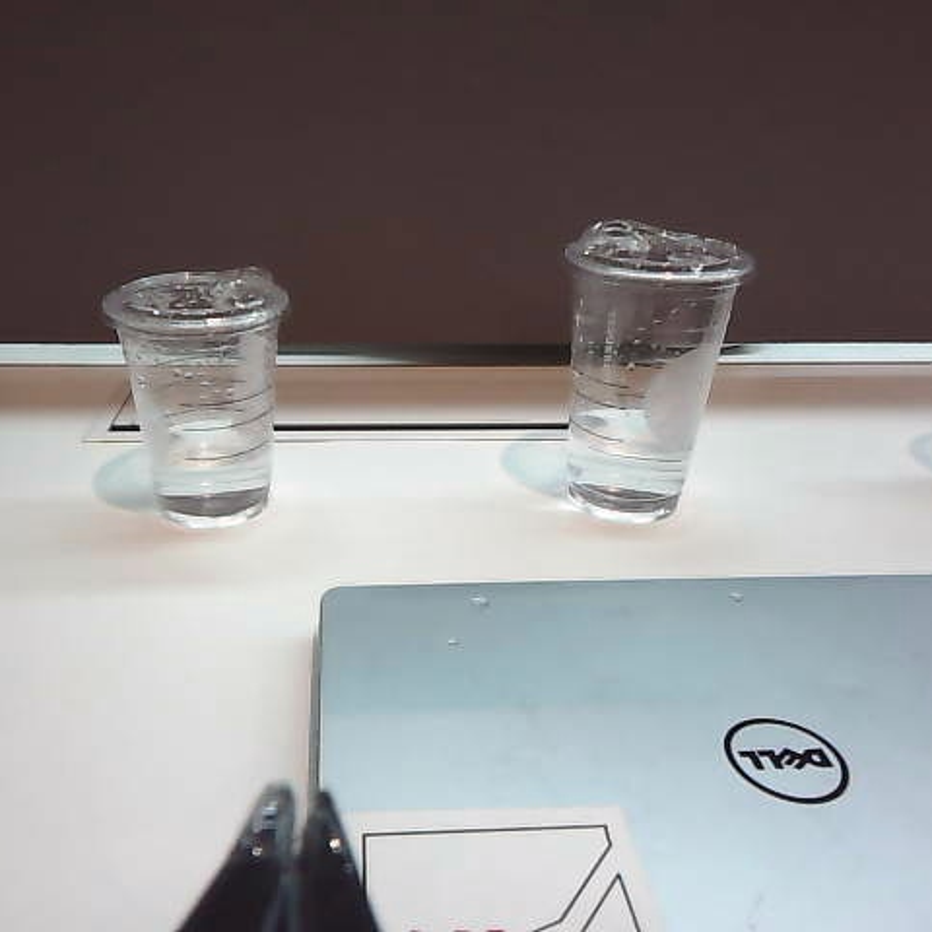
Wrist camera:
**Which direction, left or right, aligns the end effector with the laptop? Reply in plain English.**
The laptop is positioned to the gripper's right.

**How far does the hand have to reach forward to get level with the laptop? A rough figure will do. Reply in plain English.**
The laptop lies ahead of the gripper tips, along the gripper axis, by 0.16 m.

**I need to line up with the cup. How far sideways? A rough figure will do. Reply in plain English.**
The arm's lateral step to align the jaws with the cup is 0.09 m left.

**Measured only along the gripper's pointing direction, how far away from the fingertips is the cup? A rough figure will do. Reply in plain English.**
Projected onto the approach axis, the distance from the fingertips to the cup comes to 0.35 m.

